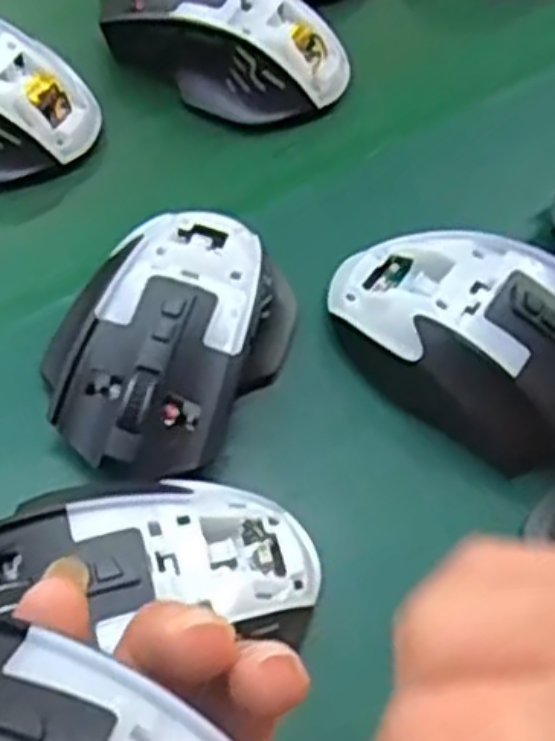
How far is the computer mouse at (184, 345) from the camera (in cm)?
35.1
